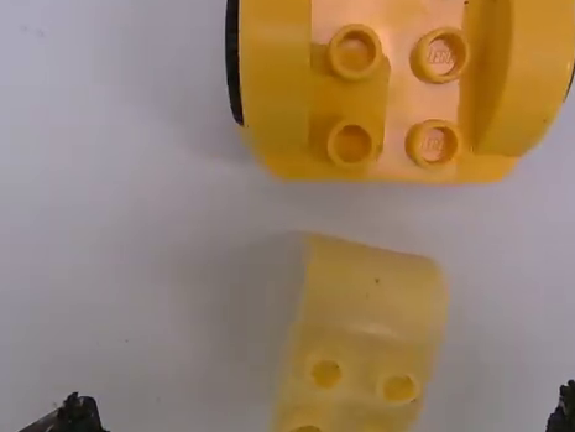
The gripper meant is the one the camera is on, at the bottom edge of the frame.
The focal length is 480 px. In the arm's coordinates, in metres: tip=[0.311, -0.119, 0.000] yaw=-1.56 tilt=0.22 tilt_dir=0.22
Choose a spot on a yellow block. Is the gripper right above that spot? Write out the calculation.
Yellow block: pixel (361, 348)
Spot straight below the gripper: (321, 399)
Offset right in the image ≈ 0.008 m
Offset up in the image ≈ 0.013 m
Image right, in the arm's axes = (cos(yaw), sin(yaw)) = (cos(-1.56), sin(-1.56)) = (0.011, -1.000)
Image up, in the arm's axes = (-sin(yaw), cos(yaw)) = (1.000, 0.011)
Move = offset right × image right + offset up × image up = 0.008 × (0.011, -1.000) + 0.013 × (1.000, 0.011) = (0.013, -0.008) m
Goal = tip + move = (0.311, -0.119) + (0.013, -0.008) = (0.324, -0.127) m
Distance to move = √(0.013² + (-0.008)²) = 0.015 m
Lined up (within 0.02 m)? 0.015 < 0.02, so yes
